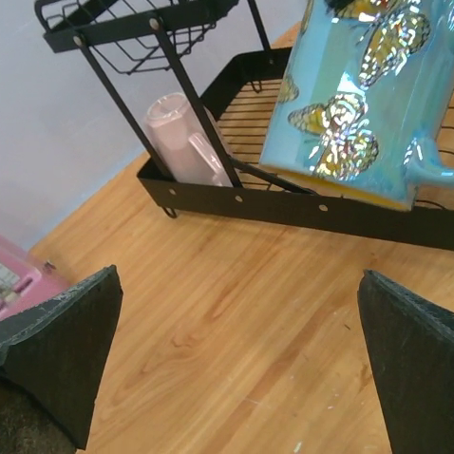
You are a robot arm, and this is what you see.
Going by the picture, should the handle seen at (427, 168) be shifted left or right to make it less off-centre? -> left
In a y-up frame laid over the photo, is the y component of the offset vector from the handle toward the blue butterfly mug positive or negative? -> positive
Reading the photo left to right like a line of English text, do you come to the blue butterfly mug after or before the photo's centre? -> after
